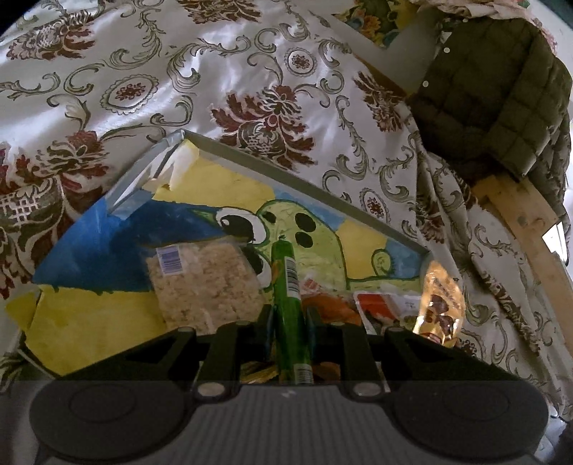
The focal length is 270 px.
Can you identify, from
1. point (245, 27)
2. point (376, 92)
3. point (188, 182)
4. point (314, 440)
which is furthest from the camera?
point (376, 92)

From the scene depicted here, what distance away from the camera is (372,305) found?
21.6 centimetres

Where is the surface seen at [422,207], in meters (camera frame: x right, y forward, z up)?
(0.259, 0.473, 0.079)

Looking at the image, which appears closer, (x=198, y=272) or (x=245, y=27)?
(x=198, y=272)

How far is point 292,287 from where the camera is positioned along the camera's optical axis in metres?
0.154

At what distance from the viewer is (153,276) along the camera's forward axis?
0.155 m

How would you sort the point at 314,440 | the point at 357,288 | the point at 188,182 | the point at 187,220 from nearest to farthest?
the point at 314,440 < the point at 187,220 < the point at 188,182 < the point at 357,288

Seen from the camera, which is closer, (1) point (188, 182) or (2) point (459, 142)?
(1) point (188, 182)

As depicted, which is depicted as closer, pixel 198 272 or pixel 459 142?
pixel 198 272

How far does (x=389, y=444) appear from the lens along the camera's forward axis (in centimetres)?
3.9

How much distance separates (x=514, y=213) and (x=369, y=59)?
0.736 m

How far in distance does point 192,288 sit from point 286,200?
163mm

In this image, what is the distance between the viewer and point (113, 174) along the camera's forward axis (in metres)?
0.176

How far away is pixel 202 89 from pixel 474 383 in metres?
0.393

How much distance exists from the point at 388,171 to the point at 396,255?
0.210 m

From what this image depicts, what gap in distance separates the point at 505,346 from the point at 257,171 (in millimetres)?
434

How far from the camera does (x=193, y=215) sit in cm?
22.5

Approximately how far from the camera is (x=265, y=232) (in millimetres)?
255

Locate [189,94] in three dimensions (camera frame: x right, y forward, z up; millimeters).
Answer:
(-132, 290, 202)

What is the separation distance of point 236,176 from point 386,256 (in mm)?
205

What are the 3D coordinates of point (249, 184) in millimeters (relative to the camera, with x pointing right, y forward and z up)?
(-44, 278, 68)

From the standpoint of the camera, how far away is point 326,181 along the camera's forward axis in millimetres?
374

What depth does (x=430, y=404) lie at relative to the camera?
0.048 meters
